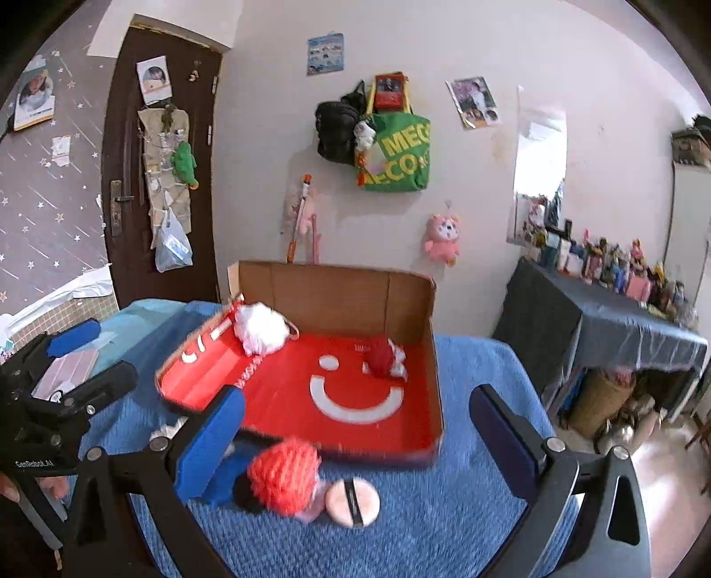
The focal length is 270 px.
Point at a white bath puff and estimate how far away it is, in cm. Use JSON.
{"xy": [260, 329], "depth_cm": 42.1}
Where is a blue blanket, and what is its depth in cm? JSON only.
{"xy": [480, 373], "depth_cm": 42.0}
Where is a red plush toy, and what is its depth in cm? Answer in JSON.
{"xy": [382, 359], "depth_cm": 40.8}
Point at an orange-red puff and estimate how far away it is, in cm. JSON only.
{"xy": [284, 473], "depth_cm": 19.5}
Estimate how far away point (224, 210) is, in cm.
147.4
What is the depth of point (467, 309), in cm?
139.3
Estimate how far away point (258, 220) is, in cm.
145.2
